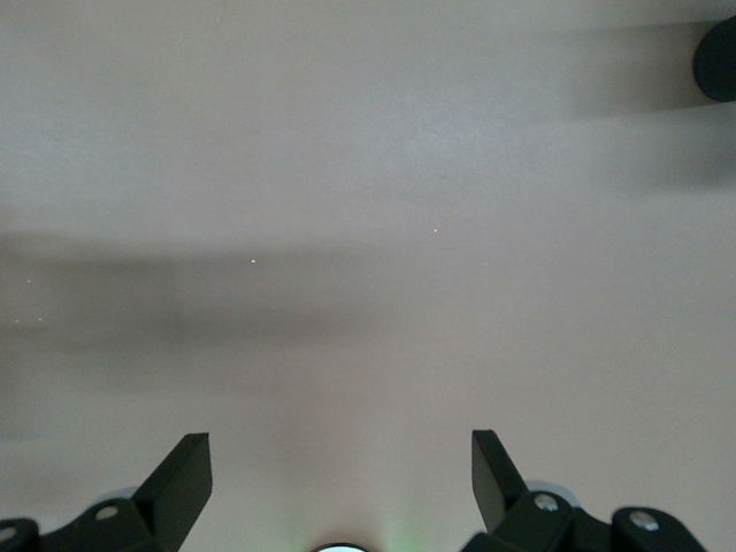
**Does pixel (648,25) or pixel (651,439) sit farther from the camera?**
Pixel (651,439).

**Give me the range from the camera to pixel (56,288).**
60.8 cm.

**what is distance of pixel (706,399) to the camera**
62.6 cm.

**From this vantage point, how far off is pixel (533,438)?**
64.3 cm.

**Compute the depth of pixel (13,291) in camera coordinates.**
61.1 cm.

